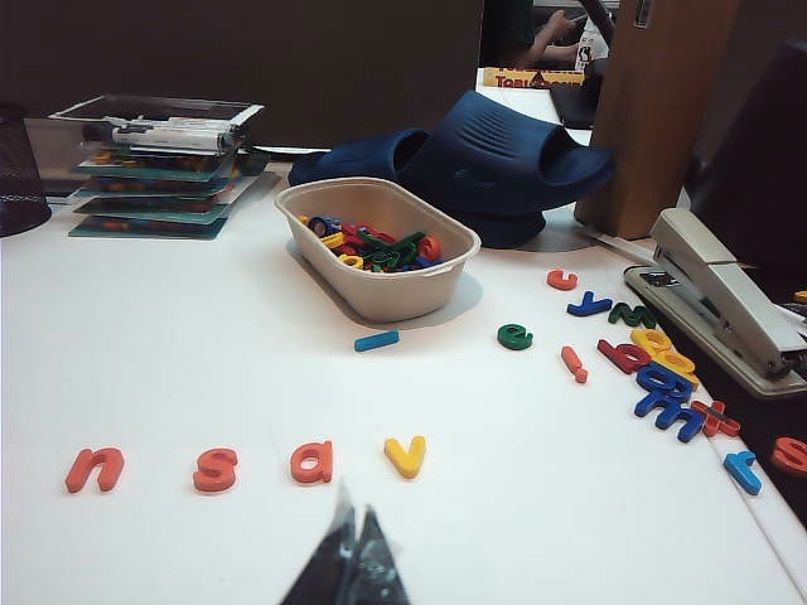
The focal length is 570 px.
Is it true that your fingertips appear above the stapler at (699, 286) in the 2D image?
no
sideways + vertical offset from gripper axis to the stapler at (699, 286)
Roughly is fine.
20 cm right / 12 cm down
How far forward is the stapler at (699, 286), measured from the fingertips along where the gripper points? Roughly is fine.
29 cm
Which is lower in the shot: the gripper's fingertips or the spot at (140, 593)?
the spot at (140, 593)
